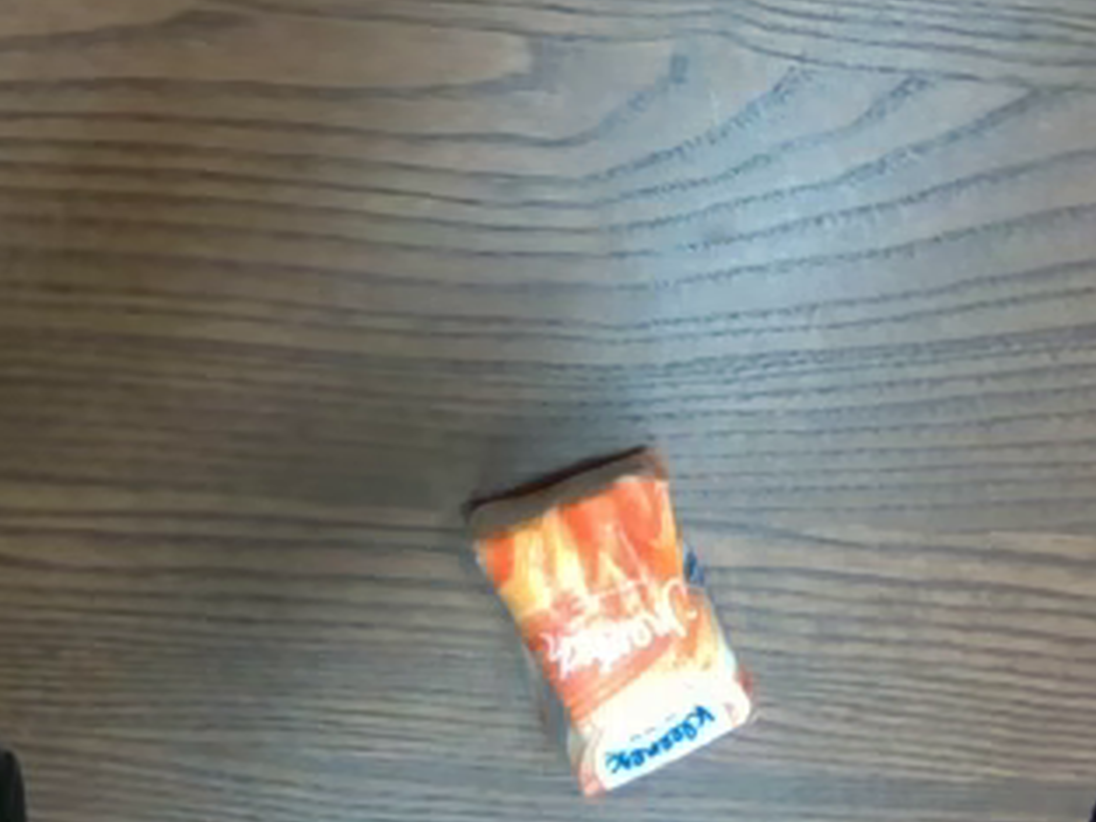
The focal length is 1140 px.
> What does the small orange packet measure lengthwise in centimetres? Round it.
8
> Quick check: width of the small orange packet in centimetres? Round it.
4
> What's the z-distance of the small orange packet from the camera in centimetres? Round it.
28
